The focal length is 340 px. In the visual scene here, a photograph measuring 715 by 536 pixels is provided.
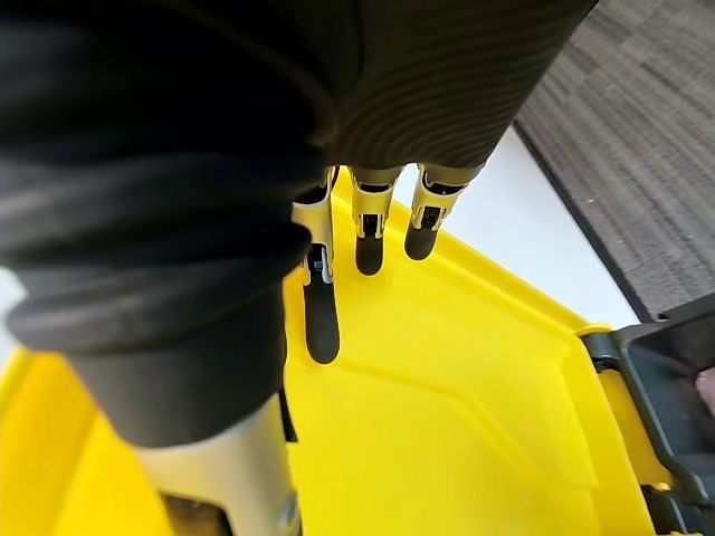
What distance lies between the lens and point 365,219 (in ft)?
0.501

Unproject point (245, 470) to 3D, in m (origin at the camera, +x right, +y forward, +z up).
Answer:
(-0.019, 0.064, -0.036)

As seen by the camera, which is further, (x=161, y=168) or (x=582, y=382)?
(x=582, y=382)

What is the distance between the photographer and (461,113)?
71 mm

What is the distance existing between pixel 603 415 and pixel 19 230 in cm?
36.0

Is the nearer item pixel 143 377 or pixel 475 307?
pixel 143 377

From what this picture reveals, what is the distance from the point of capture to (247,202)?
0.165 feet

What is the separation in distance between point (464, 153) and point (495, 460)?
222 millimetres

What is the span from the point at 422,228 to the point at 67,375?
0.530ft

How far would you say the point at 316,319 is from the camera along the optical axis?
0.546 ft

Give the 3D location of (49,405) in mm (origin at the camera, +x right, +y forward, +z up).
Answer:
(-116, 130, -48)

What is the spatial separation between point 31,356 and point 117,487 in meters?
0.061

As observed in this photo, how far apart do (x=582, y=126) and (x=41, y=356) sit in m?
0.930

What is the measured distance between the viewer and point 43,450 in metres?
0.125

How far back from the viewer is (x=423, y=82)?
2.40 inches

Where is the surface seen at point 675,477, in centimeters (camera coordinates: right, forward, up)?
(23.6, 23.8, -14.1)

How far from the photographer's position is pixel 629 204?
1.989 ft

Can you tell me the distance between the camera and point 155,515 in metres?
0.129

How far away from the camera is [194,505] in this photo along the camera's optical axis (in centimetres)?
6.4

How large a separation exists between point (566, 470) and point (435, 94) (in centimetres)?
30.1

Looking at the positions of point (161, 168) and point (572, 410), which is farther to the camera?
point (572, 410)

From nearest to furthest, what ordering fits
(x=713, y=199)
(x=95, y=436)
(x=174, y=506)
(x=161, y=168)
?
(x=161, y=168), (x=174, y=506), (x=95, y=436), (x=713, y=199)

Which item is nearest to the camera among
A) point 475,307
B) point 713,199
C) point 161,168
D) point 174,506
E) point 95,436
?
point 161,168
